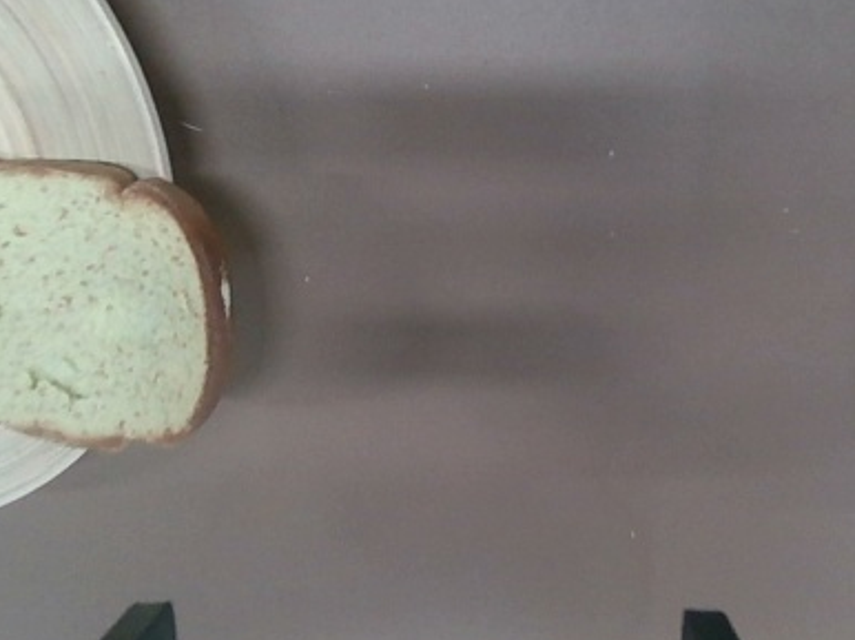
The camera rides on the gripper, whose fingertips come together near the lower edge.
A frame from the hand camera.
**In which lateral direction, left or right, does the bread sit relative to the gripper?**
left

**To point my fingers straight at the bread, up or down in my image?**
up

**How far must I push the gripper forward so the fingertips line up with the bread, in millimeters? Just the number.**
178

